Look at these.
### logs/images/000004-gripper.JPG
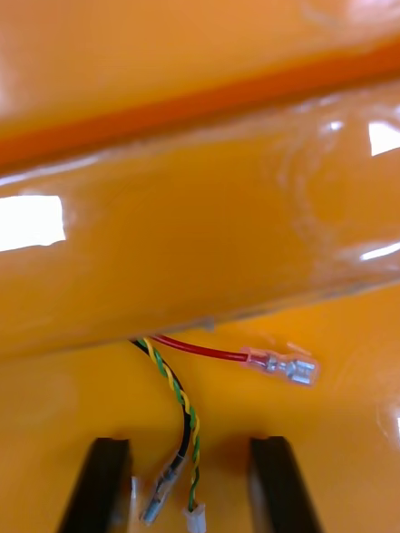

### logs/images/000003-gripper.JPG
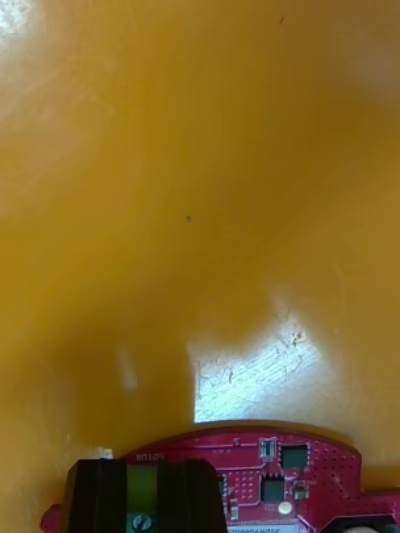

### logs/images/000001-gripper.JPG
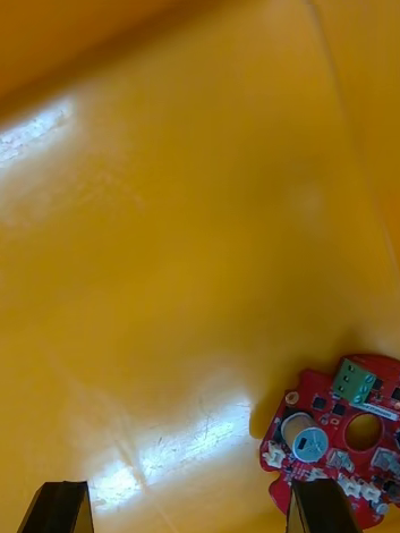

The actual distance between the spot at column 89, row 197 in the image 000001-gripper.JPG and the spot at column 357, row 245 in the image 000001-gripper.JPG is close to 11 cm.
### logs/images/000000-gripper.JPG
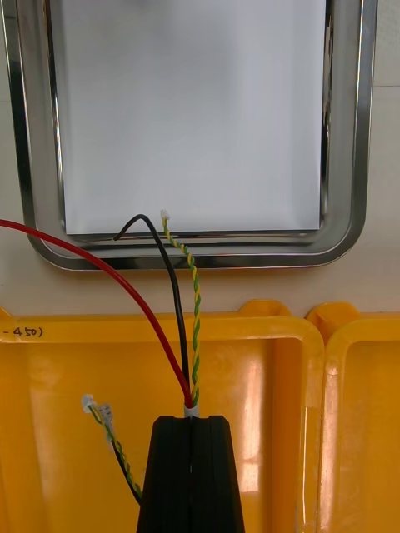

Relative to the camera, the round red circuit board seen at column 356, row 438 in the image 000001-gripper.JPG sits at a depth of 21 cm.
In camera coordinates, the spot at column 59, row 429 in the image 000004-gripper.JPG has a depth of 10 cm.
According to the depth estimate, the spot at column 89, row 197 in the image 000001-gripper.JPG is 17 cm from the camera.
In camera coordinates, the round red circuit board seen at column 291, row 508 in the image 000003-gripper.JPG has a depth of 12 cm.
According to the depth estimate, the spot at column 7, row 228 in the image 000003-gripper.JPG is 9 cm from the camera.
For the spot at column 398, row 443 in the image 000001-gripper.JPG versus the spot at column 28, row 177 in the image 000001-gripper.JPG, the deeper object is the spot at column 398, row 443 in the image 000001-gripper.JPG.
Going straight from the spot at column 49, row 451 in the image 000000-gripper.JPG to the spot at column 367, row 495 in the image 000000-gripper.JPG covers 31 cm.
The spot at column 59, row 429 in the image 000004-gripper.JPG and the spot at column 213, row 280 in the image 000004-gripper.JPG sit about 6 cm from each other.
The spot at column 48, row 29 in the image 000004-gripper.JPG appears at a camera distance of 8 cm.
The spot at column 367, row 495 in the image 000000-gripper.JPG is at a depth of 32 cm.
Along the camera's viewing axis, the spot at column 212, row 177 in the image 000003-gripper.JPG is 9 cm out.
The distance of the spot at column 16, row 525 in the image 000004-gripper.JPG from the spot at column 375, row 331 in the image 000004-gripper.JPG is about 12 cm.
